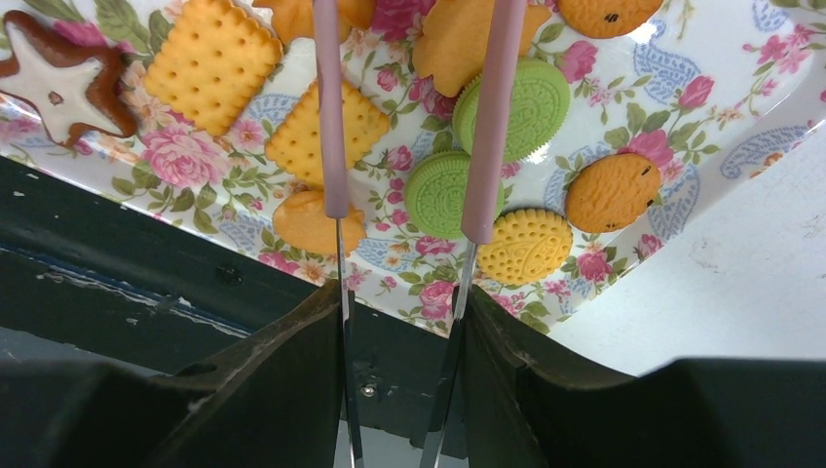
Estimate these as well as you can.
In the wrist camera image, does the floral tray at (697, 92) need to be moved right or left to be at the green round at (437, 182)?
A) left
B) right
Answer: A
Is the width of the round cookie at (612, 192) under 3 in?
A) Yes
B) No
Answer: A
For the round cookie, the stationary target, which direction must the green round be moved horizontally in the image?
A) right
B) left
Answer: A
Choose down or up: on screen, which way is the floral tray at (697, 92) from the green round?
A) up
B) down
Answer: A
